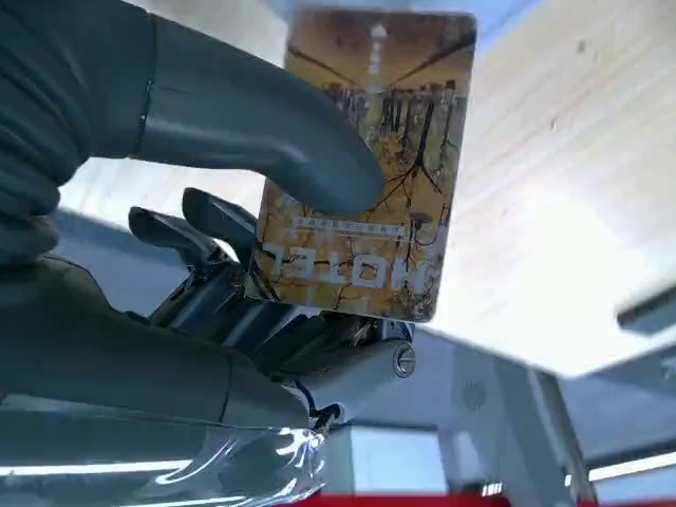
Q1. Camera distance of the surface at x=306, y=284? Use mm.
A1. ~122 millimetres.

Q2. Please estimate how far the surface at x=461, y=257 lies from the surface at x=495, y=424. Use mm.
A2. ~1193 millimetres.

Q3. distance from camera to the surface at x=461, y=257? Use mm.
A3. ~302 millimetres.

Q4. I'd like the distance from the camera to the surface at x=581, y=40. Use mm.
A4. ~177 millimetres.

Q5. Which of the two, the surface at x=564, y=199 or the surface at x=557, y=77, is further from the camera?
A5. The surface at x=564, y=199.

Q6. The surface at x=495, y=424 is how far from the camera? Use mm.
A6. ~1313 millimetres.

